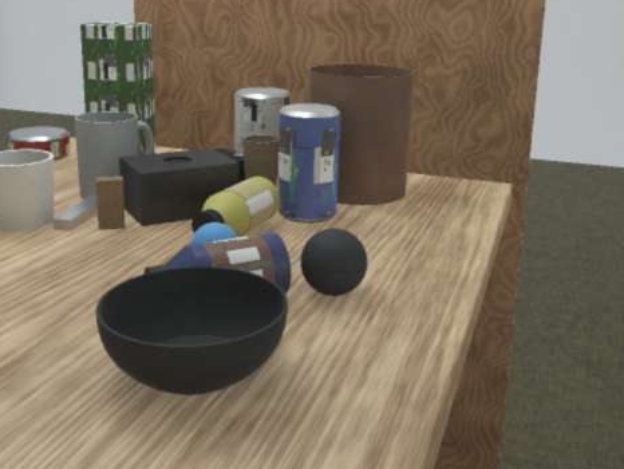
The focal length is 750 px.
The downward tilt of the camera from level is 20 degrees.
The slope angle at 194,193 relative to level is 90 degrees.
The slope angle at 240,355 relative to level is 81 degrees.
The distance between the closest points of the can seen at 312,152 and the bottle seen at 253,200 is 1 cm.
